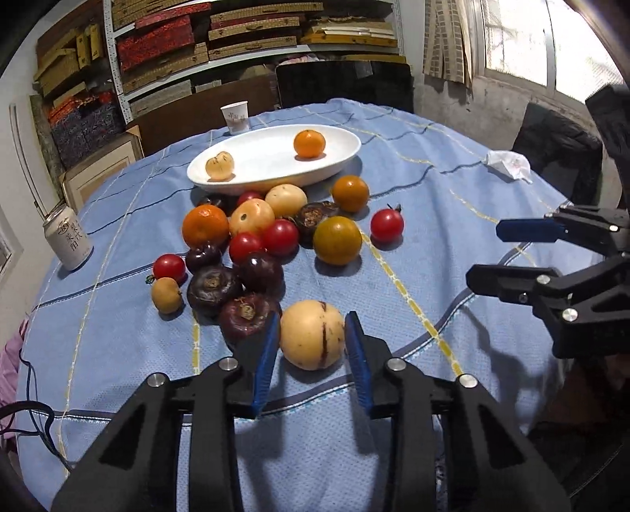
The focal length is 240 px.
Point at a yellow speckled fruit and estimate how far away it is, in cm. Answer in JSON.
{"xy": [311, 326], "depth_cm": 11.6}
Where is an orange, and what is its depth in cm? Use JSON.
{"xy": [204, 225], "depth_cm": 19.9}
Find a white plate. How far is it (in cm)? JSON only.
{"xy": [265, 158], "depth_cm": 36.0}
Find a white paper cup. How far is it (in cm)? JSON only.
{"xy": [235, 112], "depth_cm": 51.2}
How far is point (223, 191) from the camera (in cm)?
25.3
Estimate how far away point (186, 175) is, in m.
0.39
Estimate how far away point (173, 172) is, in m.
0.41
